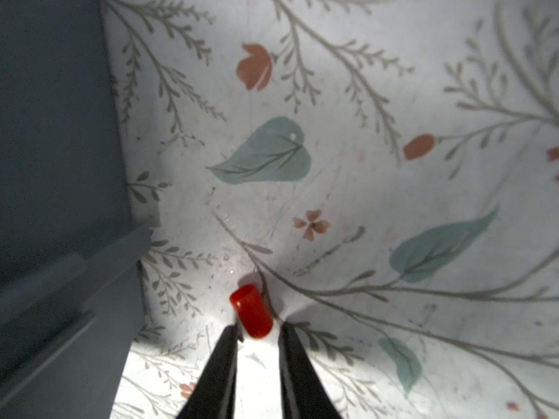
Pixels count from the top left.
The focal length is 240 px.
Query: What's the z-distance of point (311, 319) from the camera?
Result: The camera is 0.091 m from point (311, 319).
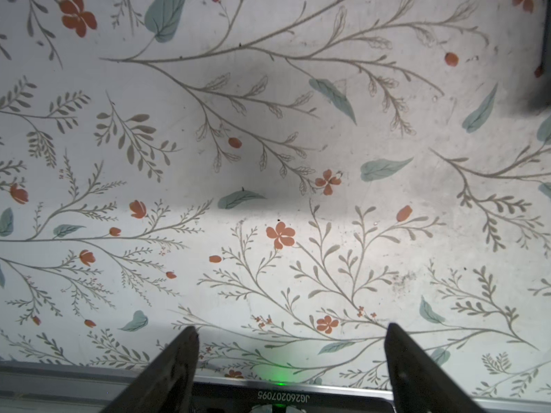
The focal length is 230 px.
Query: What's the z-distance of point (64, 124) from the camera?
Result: The camera is 0.151 m from point (64, 124).
